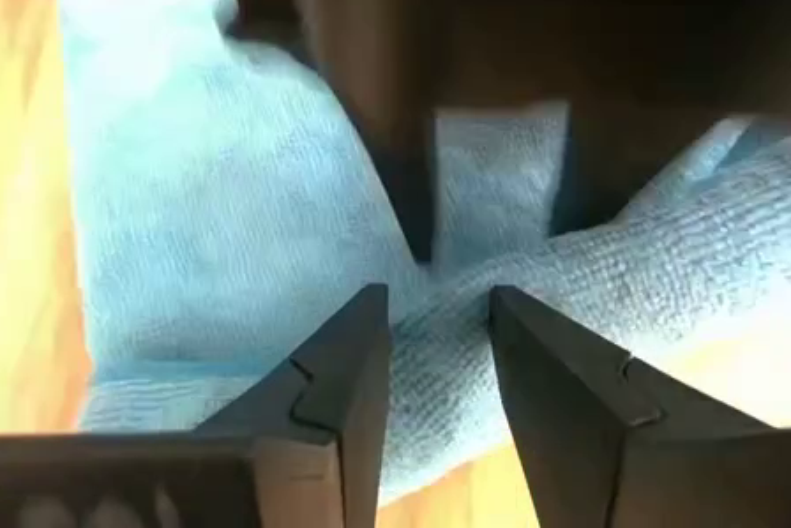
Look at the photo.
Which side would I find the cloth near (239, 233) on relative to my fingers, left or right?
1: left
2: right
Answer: 1
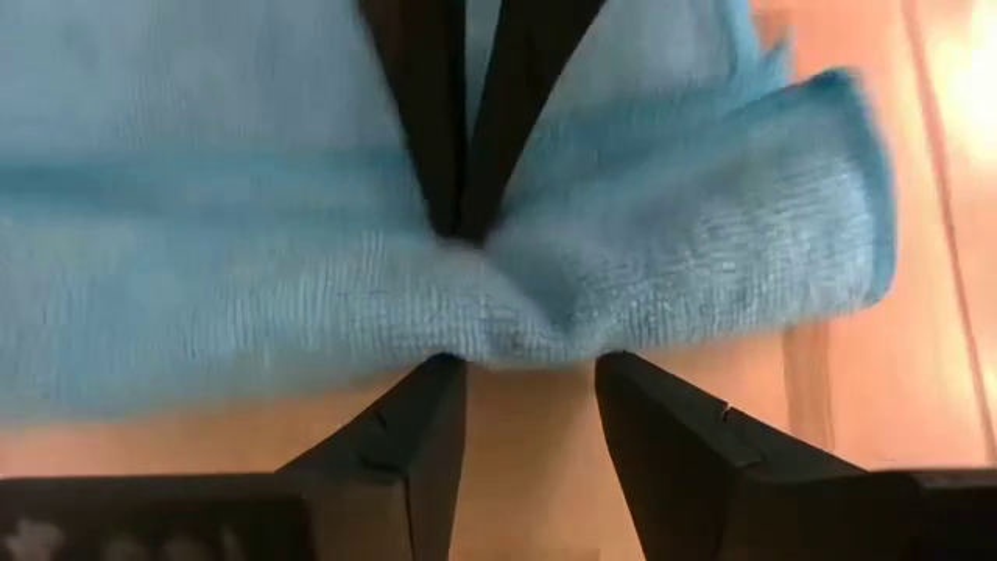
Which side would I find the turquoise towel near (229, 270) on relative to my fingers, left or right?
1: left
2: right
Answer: 1
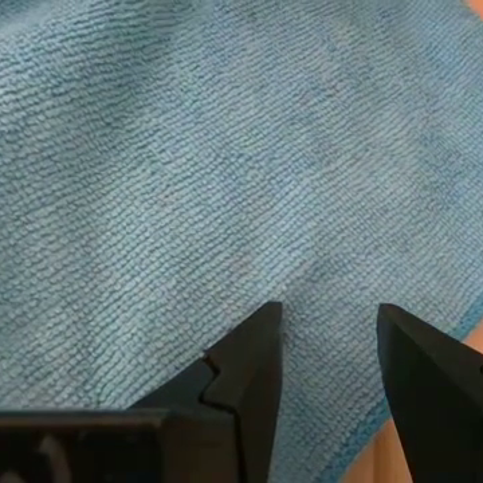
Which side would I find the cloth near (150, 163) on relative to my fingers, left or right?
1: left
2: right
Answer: 1
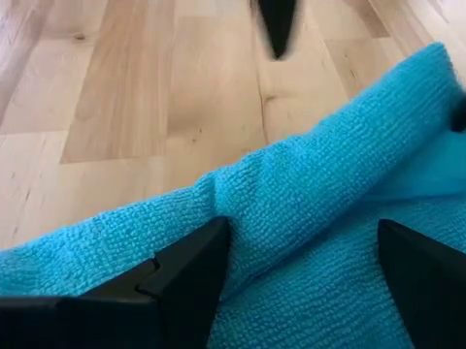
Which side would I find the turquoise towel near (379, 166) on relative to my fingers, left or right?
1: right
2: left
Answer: 1
